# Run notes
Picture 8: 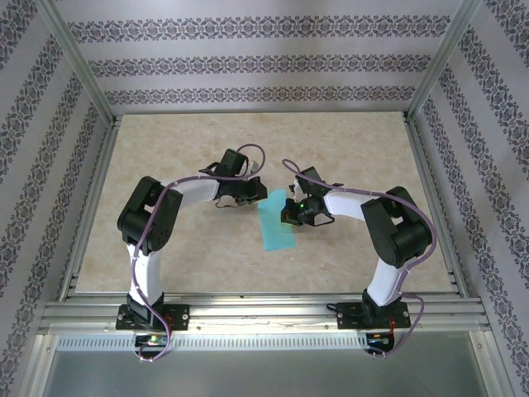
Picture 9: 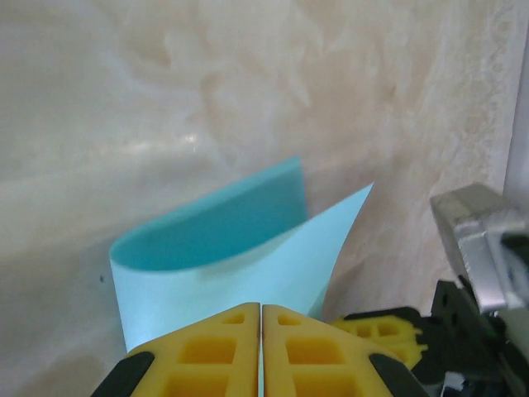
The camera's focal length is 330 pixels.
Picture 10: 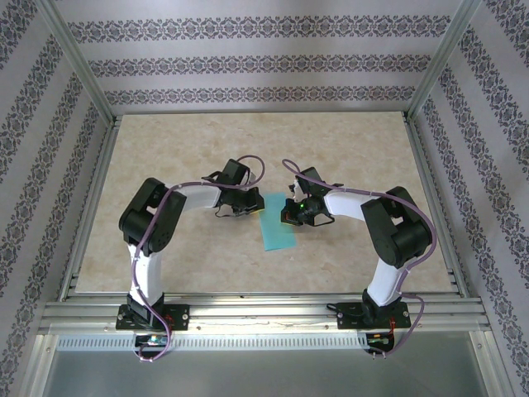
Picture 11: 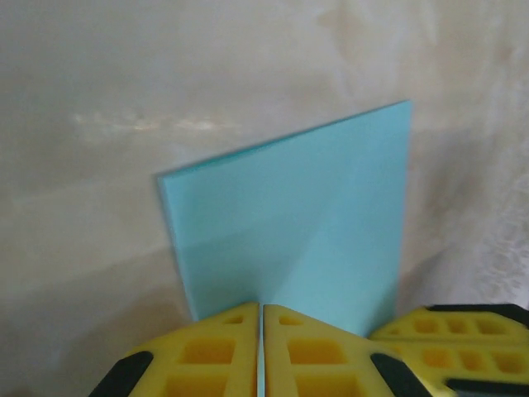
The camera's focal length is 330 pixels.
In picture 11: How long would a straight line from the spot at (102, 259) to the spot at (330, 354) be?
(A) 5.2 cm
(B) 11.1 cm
(A)
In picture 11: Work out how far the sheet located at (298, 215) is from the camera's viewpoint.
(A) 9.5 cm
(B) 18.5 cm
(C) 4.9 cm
(A)
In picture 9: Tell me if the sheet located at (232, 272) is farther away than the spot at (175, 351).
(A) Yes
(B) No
(A)
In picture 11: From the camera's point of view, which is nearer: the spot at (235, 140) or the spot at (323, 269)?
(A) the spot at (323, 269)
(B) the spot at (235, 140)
(B)
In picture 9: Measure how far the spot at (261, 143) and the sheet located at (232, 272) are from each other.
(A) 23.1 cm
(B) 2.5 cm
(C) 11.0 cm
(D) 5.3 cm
(D)
